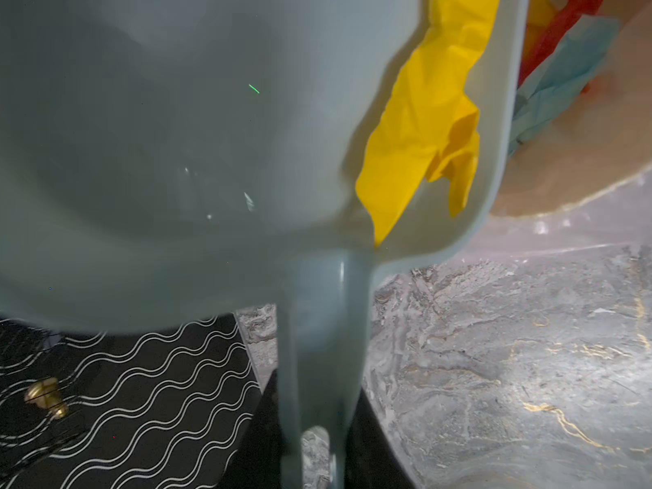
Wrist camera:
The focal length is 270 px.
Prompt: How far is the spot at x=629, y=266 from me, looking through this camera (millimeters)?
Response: 270 millimeters

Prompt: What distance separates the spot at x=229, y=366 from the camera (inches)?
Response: 23.1 inches

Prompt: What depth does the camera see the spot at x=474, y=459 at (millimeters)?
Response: 363 millimeters

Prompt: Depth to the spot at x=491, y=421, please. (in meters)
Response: 0.348 meters

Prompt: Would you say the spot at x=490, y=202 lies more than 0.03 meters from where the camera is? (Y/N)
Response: Y

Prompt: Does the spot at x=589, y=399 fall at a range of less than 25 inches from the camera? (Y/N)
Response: Y

